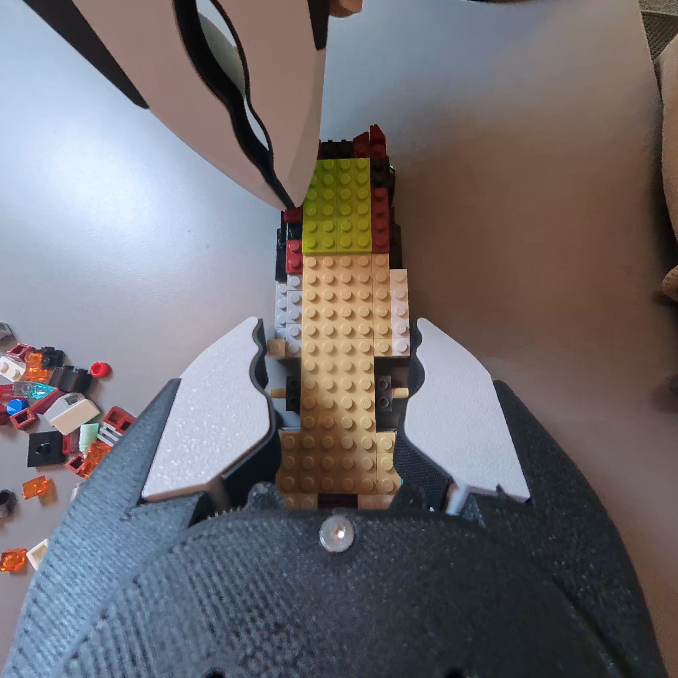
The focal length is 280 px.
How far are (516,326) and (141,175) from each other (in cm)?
22.7

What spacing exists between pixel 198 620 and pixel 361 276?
11.7 cm

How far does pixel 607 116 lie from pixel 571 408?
6.57 inches

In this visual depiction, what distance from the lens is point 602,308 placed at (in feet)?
0.47

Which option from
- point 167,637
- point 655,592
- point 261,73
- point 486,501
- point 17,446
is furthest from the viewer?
point 17,446

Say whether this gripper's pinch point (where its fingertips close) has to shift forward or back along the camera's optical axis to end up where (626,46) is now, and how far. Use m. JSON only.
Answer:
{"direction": "forward", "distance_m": 0.024}

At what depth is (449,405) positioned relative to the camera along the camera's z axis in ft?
0.27

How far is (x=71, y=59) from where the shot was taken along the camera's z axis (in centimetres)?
18.5

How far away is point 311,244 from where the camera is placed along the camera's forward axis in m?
0.13

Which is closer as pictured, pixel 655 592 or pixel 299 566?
pixel 299 566

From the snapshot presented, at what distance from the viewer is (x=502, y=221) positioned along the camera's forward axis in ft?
0.51

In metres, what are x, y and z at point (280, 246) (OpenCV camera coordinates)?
(-0.030, -0.048, 0.147)

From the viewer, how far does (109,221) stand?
0.16 m

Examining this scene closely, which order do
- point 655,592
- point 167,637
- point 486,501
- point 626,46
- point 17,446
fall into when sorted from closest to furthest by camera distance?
point 167,637 → point 486,501 → point 655,592 → point 17,446 → point 626,46

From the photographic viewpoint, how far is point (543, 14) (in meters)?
0.17

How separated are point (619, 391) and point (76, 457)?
26.5 centimetres

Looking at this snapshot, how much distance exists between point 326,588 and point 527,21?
29.2cm

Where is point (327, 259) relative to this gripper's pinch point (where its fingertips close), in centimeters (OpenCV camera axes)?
(-0.5, -2.8, -1.2)

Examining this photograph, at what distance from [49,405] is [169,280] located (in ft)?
0.28

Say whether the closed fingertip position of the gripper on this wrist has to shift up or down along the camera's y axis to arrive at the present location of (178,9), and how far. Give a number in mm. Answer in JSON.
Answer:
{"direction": "up", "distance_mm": 80}

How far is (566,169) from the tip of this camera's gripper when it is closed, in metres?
0.15

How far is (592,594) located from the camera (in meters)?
0.05

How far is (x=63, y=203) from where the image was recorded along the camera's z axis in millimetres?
167

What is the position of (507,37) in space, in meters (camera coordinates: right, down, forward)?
(0.103, -0.184, 0.173)

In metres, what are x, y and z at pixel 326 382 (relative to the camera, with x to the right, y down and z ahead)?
(-0.006, 0.019, 0.122)

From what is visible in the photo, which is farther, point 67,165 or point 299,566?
point 67,165
